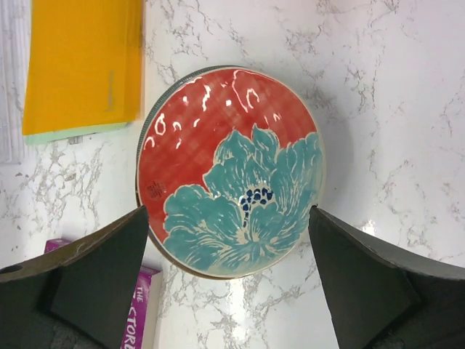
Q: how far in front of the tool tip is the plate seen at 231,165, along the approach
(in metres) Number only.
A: 0.126
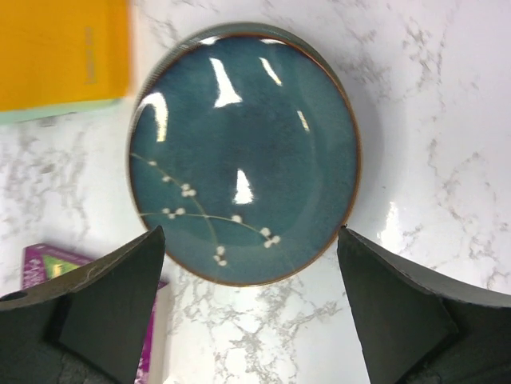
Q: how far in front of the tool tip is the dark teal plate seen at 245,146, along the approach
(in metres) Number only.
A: 0.132
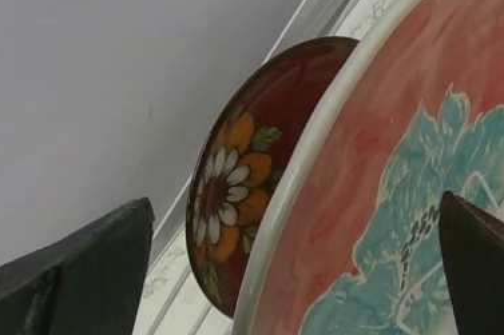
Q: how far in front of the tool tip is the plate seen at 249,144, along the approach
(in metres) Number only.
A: 0.079
